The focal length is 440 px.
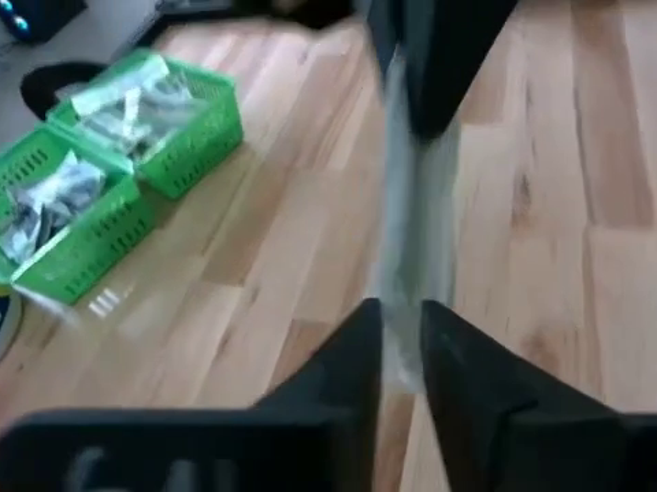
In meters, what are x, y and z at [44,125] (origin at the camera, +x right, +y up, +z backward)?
(-0.248, 0.106, -0.408)

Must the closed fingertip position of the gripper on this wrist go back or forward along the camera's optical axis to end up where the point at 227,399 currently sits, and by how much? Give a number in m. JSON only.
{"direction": "forward", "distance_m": 0.163}

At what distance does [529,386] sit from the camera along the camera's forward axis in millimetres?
63

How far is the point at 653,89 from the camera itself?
1.076 feet

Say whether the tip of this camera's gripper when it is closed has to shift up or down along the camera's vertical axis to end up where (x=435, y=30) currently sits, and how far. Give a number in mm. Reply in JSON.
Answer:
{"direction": "up", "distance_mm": 75}

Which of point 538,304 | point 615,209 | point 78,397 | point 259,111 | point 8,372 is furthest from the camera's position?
point 259,111

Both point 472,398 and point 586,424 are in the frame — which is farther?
point 472,398

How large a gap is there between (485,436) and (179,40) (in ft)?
2.078

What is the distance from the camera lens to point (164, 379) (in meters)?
0.291

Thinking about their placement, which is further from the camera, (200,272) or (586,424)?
(200,272)

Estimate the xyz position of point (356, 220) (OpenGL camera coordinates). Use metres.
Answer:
(0.021, 0.019, -0.328)

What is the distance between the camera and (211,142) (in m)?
0.391

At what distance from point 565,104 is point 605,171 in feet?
0.260

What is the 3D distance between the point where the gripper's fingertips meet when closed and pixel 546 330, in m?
0.173

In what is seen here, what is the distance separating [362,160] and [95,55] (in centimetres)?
295.5

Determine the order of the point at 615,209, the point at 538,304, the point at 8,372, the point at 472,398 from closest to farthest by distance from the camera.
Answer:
the point at 472,398 < the point at 538,304 < the point at 615,209 < the point at 8,372

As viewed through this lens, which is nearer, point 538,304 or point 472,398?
point 472,398

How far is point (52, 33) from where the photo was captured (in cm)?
306.1

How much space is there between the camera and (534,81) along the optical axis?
368mm

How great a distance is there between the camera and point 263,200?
0.366 metres

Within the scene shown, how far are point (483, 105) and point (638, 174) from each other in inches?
5.24

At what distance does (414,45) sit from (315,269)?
210 mm

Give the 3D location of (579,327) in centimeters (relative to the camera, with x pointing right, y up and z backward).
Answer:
(14.2, -4.6, -23.8)

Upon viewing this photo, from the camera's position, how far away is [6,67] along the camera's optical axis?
2.938m

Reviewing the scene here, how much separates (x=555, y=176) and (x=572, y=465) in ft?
1.005

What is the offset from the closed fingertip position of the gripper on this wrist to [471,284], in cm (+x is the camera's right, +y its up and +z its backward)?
(7.1, -0.4, -16.3)

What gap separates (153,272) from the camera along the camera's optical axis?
0.349 m
